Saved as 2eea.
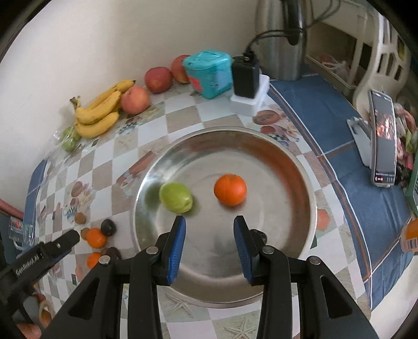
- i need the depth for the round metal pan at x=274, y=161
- 8 in.
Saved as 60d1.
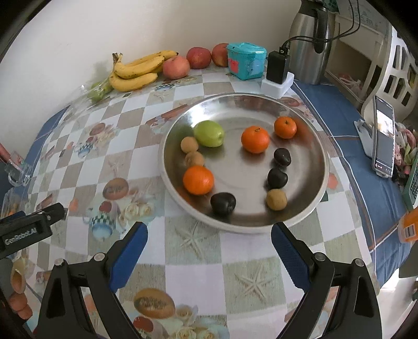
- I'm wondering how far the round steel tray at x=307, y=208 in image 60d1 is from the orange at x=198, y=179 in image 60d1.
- 5 in.
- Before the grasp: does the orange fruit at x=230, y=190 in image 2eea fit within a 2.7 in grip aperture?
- Yes.
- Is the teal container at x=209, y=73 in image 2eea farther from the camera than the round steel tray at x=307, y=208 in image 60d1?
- Yes.
